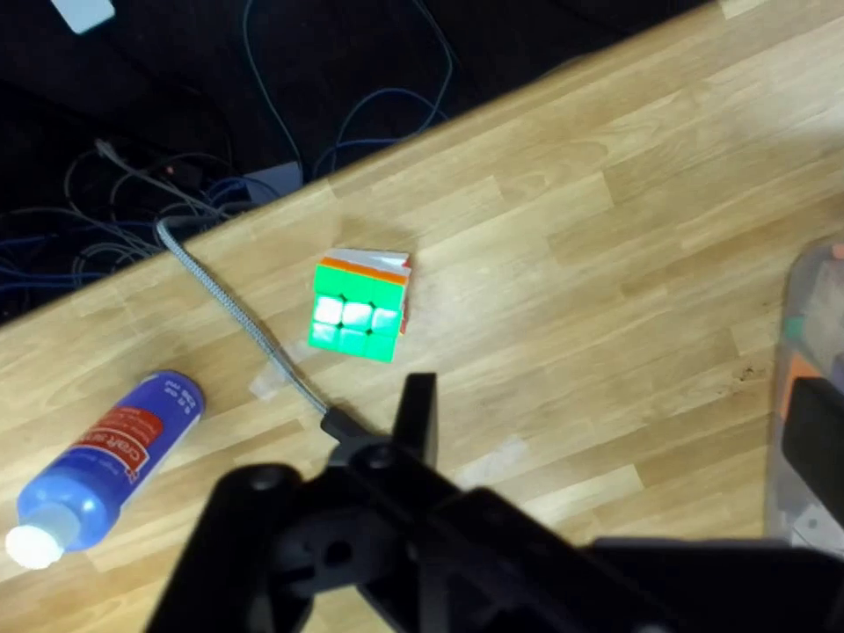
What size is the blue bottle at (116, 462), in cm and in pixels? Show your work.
Real size ≈ 15.7 cm
Endpoints: (13, 558), (199, 388)
Apparent size = √((199 - 13)² + (558 - 388)²) = 252 px
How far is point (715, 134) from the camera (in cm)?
42.8
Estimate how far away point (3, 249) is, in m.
1.182
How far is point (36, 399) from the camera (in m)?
0.489
